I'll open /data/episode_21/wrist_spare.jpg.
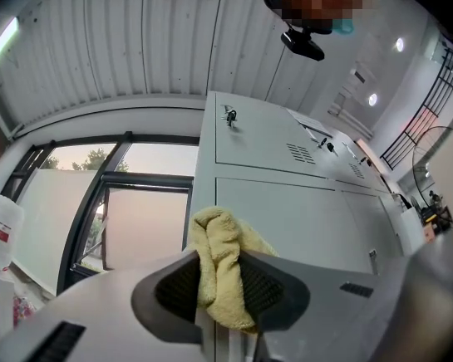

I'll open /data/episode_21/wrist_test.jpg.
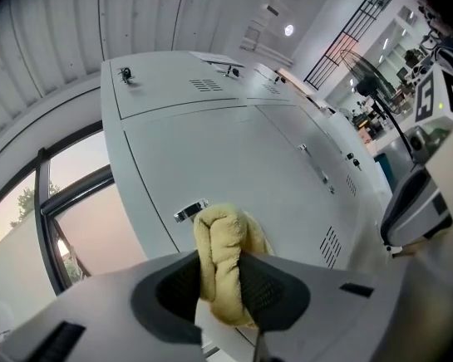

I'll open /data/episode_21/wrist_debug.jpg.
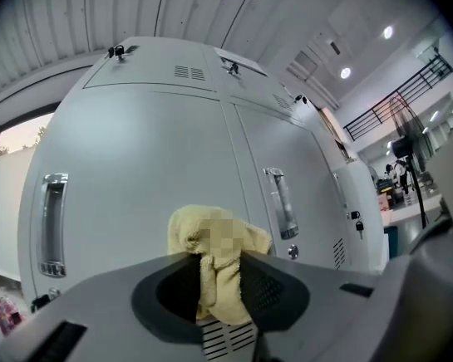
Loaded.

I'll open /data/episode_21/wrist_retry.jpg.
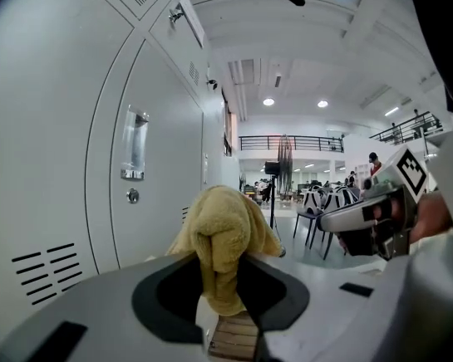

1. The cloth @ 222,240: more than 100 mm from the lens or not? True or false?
false
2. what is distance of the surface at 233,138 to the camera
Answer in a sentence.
I'd say 5403 mm.
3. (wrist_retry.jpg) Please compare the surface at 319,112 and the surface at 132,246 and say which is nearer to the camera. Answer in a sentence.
The surface at 132,246 is closer.
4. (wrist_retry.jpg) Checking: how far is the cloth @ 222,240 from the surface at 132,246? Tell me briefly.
About 155 mm apart.
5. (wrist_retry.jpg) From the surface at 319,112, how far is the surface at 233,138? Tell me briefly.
Around 3818 mm.
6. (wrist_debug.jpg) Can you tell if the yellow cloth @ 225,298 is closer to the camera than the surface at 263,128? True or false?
true
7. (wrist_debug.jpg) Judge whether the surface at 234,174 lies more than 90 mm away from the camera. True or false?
true
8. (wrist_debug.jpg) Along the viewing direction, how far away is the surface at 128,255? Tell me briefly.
Looks like 81 mm.
